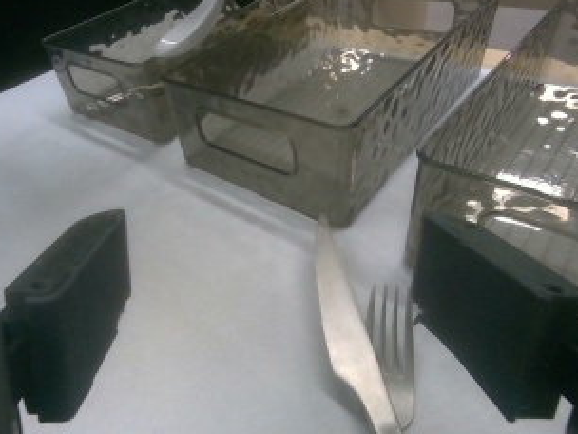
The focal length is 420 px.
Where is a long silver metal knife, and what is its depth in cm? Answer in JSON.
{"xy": [352, 356], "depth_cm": 18.9}
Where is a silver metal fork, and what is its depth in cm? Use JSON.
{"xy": [388, 309], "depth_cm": 21.9}
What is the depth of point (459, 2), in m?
0.372
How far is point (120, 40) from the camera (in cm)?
46.8
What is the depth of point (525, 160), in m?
0.288
